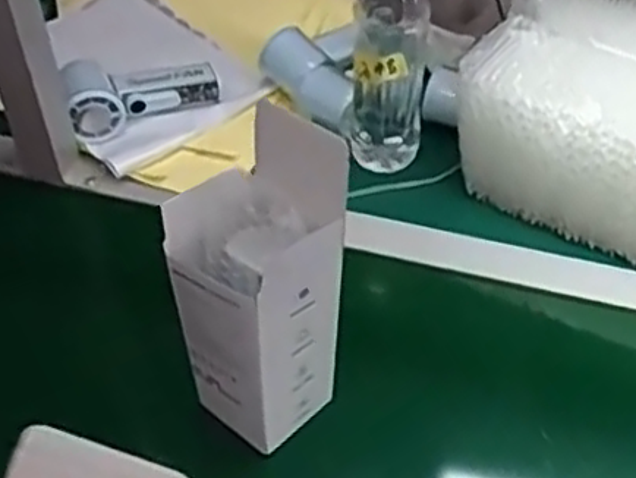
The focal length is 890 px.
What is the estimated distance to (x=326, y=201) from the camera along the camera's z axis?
533 mm

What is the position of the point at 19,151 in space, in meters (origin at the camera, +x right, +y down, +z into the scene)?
(-0.280, -0.081, 0.875)

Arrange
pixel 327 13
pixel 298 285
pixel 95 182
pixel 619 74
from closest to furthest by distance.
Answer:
pixel 298 285, pixel 619 74, pixel 95 182, pixel 327 13

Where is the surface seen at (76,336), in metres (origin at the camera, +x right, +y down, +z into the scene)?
(-0.229, 0.094, 0.873)

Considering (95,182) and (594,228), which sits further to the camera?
(95,182)

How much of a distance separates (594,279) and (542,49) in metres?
0.208

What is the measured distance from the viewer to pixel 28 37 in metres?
0.784

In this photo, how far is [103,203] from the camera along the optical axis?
0.823 metres

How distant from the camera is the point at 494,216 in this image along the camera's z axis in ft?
2.656

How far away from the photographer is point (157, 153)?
33.66 inches

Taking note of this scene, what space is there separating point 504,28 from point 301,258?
374 millimetres

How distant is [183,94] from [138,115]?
4.7 centimetres

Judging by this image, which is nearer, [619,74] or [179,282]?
[179,282]

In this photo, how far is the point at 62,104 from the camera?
84.1 centimetres

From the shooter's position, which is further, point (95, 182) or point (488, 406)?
point (488, 406)

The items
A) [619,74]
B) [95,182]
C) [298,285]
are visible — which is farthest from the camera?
[95,182]

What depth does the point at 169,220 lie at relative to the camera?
21.85 inches

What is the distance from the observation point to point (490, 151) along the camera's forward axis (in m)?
0.786

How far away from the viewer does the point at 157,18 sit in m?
0.985

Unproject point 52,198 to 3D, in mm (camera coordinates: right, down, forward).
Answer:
(-249, -37, 867)

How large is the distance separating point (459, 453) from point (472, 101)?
48.6cm

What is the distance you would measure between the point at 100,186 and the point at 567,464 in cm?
63.4

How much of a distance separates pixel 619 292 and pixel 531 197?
0.115 meters
